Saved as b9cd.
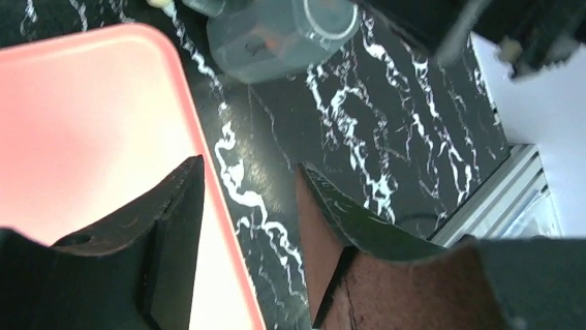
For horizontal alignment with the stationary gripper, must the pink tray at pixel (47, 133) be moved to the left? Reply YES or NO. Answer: NO
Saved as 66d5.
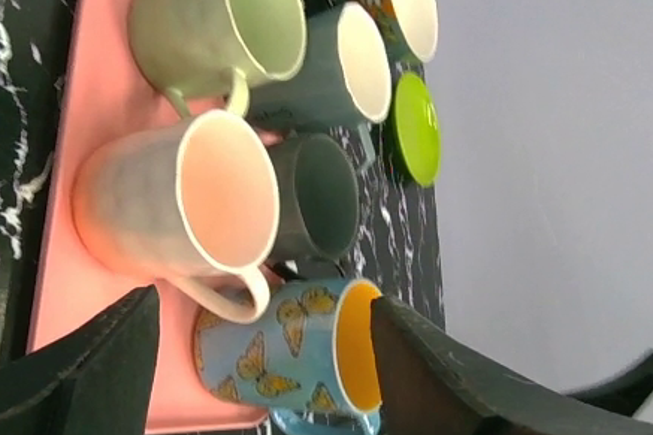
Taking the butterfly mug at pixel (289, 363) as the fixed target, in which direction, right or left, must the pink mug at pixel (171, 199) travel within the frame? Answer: right
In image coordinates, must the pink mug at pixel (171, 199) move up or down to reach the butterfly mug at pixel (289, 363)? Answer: down
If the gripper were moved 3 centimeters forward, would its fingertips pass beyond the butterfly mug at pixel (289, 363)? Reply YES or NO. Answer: NO
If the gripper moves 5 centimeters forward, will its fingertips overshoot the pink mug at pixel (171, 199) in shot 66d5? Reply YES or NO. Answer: NO
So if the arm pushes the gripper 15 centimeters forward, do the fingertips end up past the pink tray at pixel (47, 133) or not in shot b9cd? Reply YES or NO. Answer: YES
